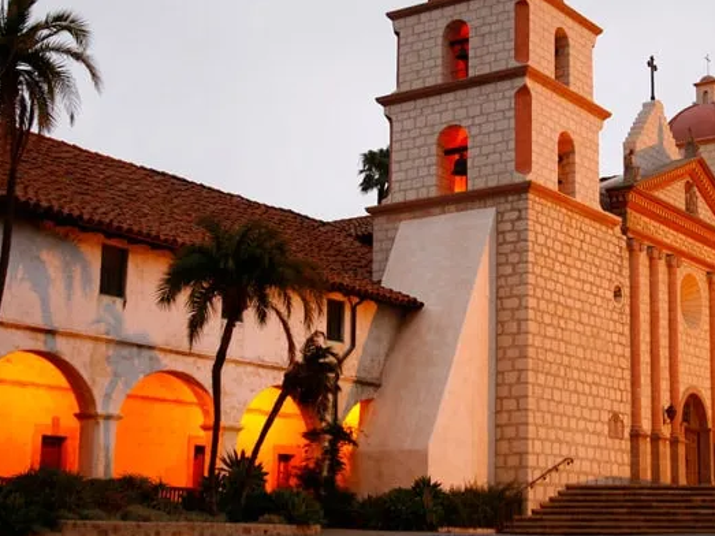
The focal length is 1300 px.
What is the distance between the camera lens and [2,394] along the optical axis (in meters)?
24.5

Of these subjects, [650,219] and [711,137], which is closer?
[650,219]

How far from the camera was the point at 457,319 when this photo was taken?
28.1m

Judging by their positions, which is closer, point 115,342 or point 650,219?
point 115,342

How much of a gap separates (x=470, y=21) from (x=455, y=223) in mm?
4786

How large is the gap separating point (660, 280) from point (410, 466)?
9464mm

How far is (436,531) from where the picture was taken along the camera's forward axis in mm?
25515

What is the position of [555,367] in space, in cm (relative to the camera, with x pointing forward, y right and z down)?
(2859, 434, 217)

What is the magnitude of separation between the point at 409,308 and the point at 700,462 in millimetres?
10384

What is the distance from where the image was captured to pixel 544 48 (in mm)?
29961

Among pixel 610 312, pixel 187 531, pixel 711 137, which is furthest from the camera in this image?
pixel 711 137

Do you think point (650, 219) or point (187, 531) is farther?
point (650, 219)

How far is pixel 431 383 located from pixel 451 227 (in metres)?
3.84

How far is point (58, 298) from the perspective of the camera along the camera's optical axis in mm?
22221

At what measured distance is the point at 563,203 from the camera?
96.9ft

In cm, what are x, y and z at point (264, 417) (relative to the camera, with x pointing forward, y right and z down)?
(2973, -212, 342)

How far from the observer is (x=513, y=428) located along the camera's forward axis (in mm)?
27796

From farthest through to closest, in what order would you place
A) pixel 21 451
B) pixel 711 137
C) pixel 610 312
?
pixel 711 137
pixel 610 312
pixel 21 451

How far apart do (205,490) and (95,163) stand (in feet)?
27.6

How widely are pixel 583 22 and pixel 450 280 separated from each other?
7.53 metres

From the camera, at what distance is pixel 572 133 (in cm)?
3045

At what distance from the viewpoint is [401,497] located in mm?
26103

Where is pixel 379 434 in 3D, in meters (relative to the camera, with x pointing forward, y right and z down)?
(28.10, 0.47, 3.58)
